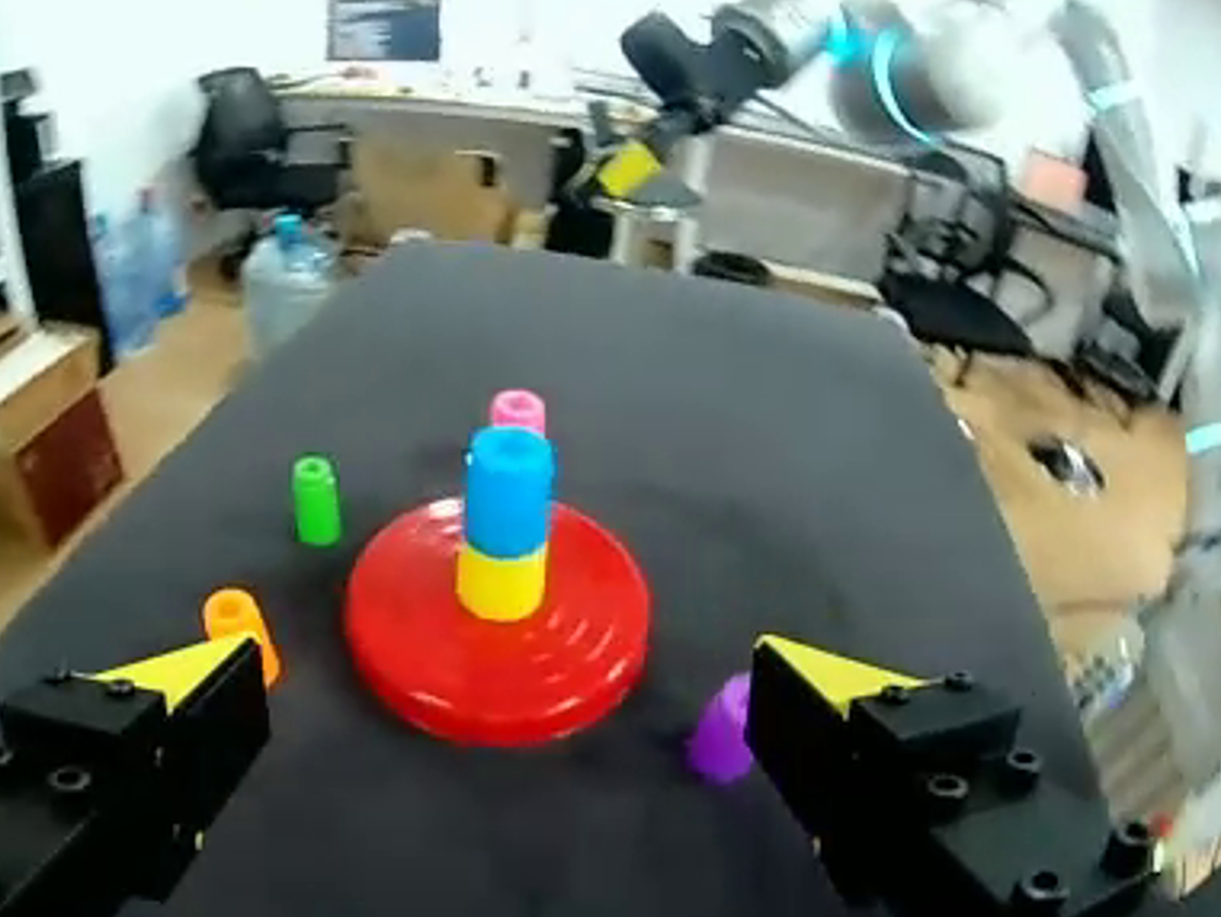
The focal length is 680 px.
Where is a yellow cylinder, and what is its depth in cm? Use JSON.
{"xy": [501, 588], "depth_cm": 33.7}
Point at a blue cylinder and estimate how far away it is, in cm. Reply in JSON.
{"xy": [507, 482], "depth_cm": 30.7}
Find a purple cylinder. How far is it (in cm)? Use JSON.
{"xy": [722, 758], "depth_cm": 28.8}
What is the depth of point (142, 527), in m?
0.41
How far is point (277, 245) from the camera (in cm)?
194.7
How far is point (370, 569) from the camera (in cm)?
37.2
